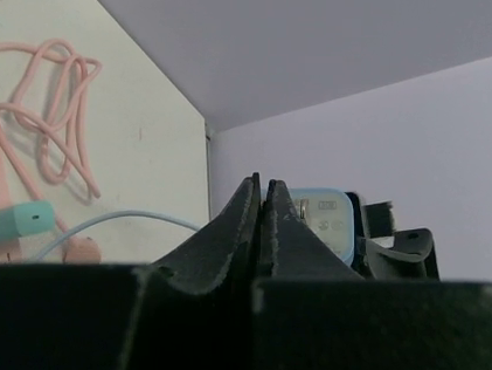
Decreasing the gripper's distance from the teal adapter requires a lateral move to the left.
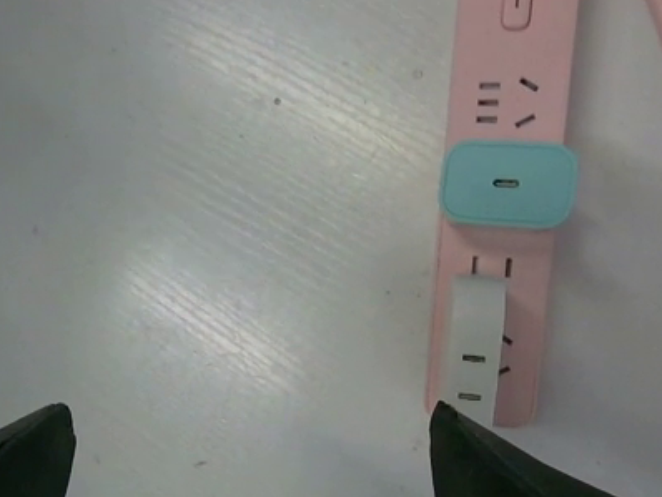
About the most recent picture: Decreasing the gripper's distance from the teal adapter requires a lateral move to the right.
